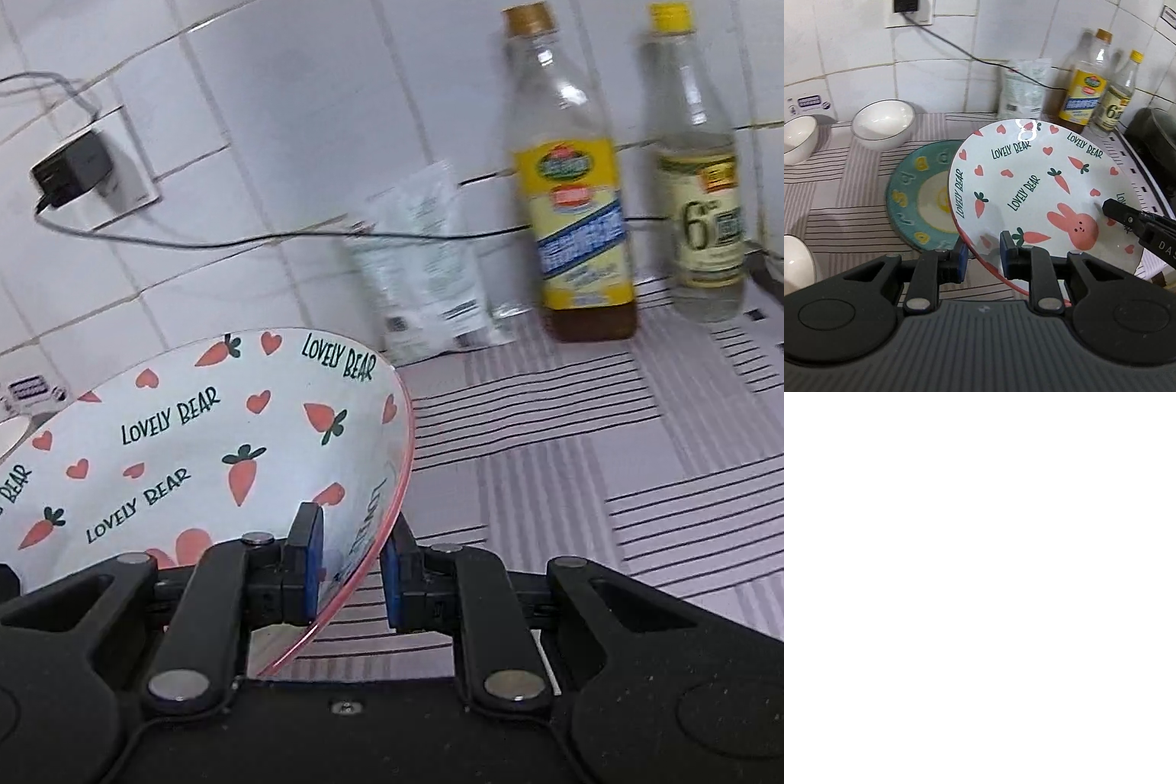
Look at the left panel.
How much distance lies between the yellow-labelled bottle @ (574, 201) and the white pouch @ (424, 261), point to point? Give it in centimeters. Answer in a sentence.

The straight-line distance between the yellow-labelled bottle @ (574, 201) and the white pouch @ (424, 261) is 12.6 cm.

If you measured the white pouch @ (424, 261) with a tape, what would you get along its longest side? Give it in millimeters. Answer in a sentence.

End to end, the white pouch @ (424, 261) spans about 138 mm.

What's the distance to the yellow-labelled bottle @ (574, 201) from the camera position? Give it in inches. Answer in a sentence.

The yellow-labelled bottle @ (574, 201) appears at a camera distance of 14.1 in.

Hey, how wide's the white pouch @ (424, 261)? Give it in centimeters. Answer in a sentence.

The white pouch @ (424, 261) is approximately 8.8 cm in width.

